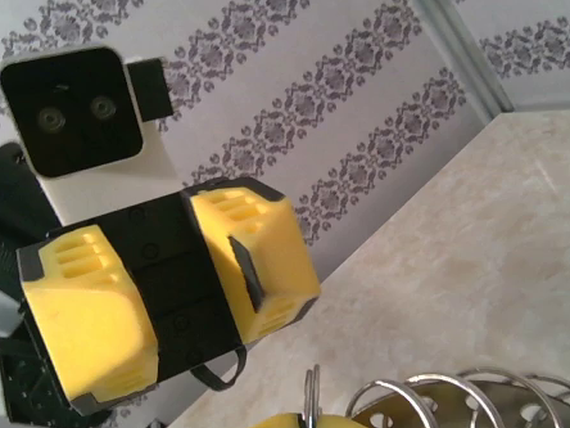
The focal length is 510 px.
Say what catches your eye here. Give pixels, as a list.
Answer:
- small split ring (310, 399)

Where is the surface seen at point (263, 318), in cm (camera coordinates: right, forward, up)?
(-0.6, 15.5, -3.2)

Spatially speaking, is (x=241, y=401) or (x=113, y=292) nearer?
(x=113, y=292)

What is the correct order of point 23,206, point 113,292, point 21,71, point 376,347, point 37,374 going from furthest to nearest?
1. point 376,347
2. point 37,374
3. point 23,206
4. point 21,71
5. point 113,292

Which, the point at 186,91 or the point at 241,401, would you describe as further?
the point at 186,91

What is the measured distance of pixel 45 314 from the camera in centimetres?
13.0

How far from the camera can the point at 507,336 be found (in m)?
0.419

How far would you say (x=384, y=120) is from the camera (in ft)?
2.579

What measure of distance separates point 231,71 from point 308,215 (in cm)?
23.5

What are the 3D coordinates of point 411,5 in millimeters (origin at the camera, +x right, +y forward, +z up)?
(189, 766, 309)

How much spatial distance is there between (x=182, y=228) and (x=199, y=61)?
0.552m

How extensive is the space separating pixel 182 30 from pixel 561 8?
472 mm

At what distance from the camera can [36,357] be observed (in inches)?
10.91

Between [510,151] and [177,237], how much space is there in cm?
58.2

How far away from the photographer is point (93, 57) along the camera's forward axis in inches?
7.40

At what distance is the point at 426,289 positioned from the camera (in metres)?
0.550

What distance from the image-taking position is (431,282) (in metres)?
0.553

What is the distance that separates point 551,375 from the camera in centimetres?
35.9
